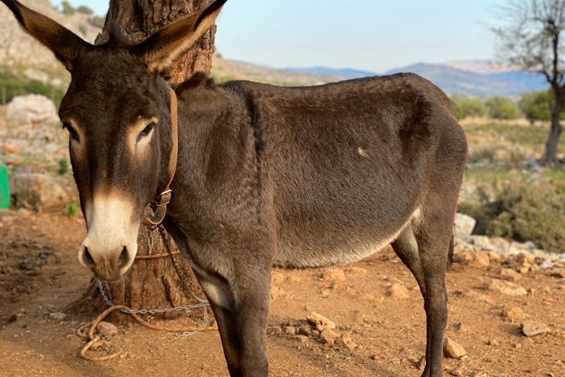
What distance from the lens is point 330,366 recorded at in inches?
153

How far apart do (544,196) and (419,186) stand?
683 centimetres

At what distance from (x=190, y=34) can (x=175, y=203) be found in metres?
0.86

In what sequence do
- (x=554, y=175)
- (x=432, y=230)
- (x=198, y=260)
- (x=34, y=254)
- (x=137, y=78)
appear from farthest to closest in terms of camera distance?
(x=554, y=175), (x=34, y=254), (x=432, y=230), (x=198, y=260), (x=137, y=78)

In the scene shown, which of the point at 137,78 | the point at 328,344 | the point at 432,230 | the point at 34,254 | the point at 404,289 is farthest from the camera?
the point at 34,254

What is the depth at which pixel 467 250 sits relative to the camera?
7.14 m

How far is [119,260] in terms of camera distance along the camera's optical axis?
2.00 meters

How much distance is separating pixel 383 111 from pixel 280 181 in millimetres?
867

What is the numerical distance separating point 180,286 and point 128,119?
2.88 m

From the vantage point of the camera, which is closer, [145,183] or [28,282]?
[145,183]

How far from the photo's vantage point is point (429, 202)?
10.8 feet

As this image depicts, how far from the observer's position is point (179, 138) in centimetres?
246

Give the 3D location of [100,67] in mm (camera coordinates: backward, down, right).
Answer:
(-2108, -522, -785)

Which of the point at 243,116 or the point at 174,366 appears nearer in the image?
the point at 243,116

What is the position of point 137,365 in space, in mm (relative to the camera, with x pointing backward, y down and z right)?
(-3910, 1420, -1165)

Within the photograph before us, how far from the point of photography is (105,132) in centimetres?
199

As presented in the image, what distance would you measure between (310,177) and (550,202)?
748cm

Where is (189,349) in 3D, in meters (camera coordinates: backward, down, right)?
(-4.12, 1.36, -0.78)

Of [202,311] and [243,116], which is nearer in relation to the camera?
[243,116]

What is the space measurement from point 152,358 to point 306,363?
1260 mm

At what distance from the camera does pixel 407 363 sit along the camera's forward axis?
3988mm

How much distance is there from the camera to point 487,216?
30.7 ft

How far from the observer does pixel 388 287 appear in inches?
215
